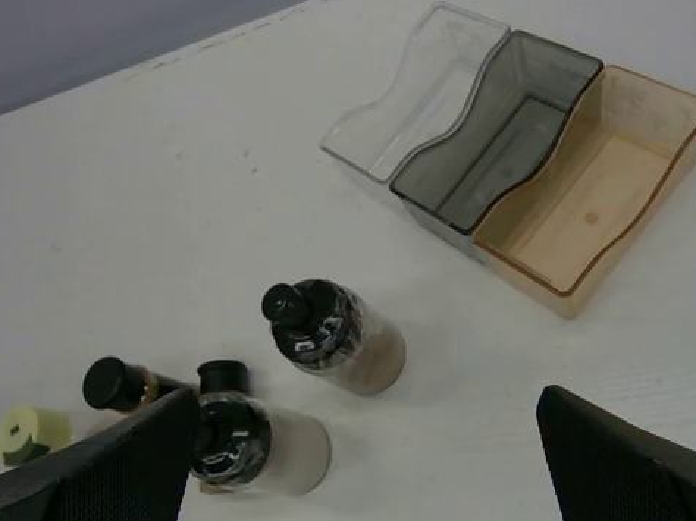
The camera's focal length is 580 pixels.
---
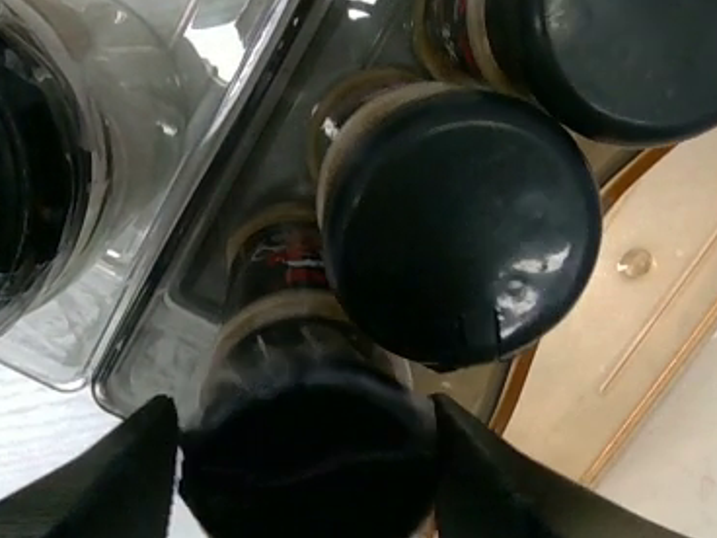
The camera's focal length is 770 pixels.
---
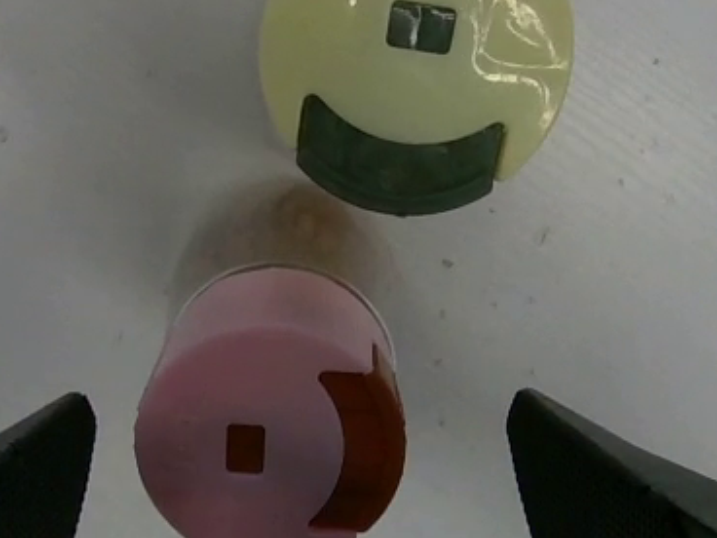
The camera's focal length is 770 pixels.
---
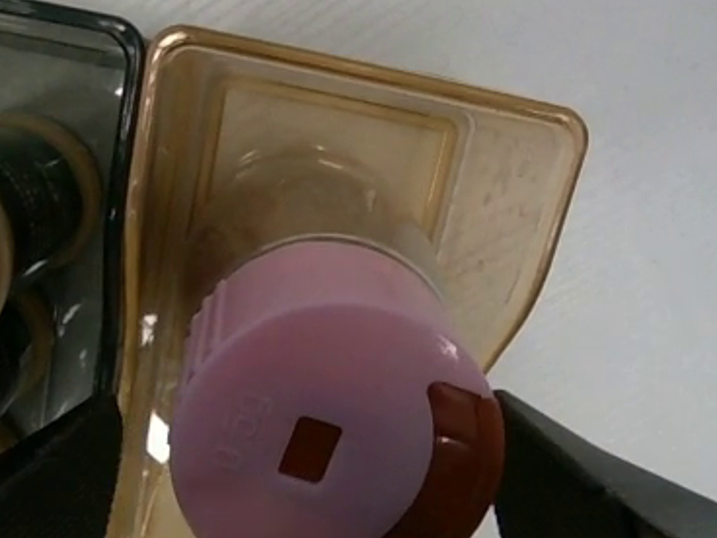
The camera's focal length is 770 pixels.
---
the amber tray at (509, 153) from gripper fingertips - 3 inches.
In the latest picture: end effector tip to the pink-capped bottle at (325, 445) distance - 2 inches.
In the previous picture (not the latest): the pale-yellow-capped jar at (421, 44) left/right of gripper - Right.
